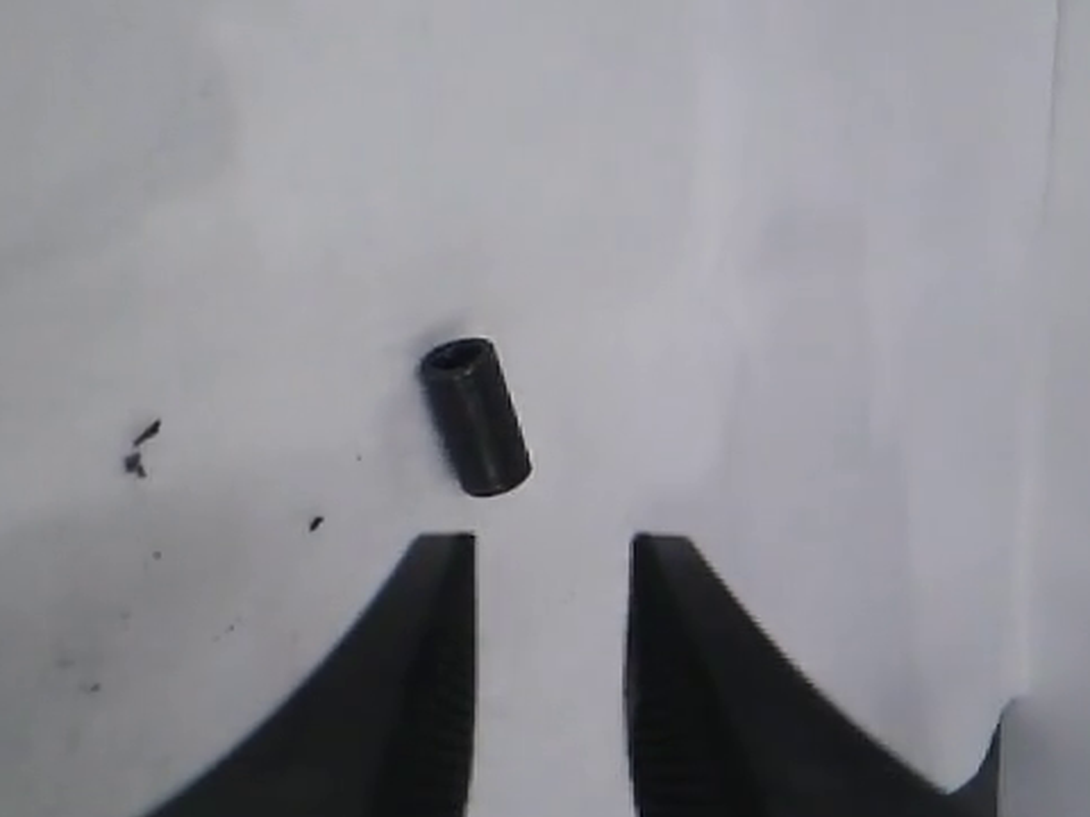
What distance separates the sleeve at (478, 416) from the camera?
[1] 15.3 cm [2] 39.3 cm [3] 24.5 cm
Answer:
3
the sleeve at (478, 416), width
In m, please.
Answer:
0.018 m
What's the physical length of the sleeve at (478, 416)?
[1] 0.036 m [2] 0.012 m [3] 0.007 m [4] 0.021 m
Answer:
1
